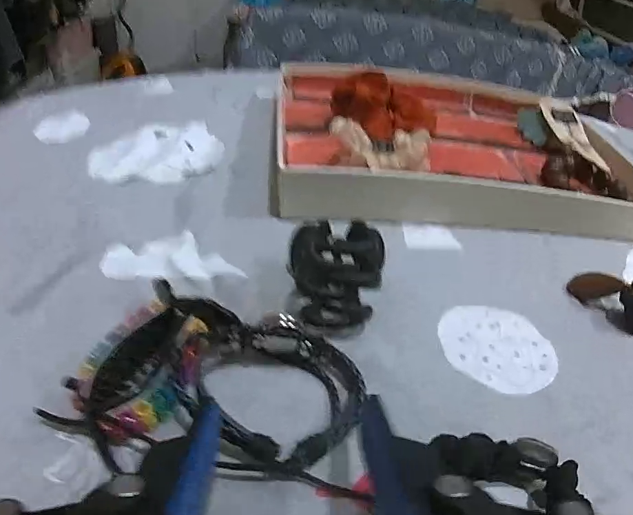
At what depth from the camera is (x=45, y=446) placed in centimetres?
12.8

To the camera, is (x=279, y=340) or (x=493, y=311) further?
(x=493, y=311)

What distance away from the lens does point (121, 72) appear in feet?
8.53

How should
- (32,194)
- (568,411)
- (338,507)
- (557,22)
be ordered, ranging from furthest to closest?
(557,22), (32,194), (568,411), (338,507)

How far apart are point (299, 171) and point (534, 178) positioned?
0.711ft

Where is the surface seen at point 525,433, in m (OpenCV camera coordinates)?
(0.088, 0.070, 0.149)

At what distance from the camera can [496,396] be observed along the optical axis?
163mm

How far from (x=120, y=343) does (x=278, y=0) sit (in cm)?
269.9

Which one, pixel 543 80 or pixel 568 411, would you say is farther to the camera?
pixel 543 80

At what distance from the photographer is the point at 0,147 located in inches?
12.55

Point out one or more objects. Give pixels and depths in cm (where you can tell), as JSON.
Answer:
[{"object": "small brown clip", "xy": [594, 286], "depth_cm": 20.9}, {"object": "rainbow-beaded black band", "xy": [142, 374]}, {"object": "black braided cord bracelet", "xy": [328, 387]}]

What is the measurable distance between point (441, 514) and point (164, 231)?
0.21 m

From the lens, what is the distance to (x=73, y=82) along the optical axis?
87.66 inches

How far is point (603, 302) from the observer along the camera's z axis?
0.702 ft

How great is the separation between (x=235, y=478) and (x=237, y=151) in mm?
243

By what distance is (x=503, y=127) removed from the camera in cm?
41.0

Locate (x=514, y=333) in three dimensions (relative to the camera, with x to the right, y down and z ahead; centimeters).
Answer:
(9.9, 3.6, 19.2)

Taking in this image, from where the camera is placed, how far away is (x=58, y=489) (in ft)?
0.38
